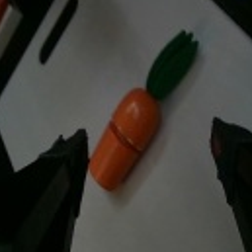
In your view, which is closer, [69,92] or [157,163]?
[157,163]

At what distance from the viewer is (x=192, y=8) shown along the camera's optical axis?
297 mm

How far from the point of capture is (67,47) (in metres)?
0.389

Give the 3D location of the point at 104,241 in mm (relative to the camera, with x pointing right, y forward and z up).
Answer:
(-22, 320, -88)

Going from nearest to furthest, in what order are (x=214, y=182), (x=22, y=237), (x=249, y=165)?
(x=22, y=237) → (x=249, y=165) → (x=214, y=182)

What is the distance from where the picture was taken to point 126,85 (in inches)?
12.98

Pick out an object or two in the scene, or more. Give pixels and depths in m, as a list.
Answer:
- carrot [127,143]: 0.280 m

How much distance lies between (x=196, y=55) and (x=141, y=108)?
6.6cm

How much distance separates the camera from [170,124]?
0.967 ft

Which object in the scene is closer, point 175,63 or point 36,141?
point 175,63

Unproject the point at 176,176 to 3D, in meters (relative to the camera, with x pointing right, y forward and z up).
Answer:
(0.047, 0.285, -0.035)

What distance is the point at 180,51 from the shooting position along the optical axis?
0.886ft

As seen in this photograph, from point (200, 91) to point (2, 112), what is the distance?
298mm

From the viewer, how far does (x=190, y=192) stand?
0.905 ft

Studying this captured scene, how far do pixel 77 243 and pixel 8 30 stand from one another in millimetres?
263

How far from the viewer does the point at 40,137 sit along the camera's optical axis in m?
0.395

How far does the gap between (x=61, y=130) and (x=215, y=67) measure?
19.3 cm

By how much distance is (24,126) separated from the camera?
417 millimetres
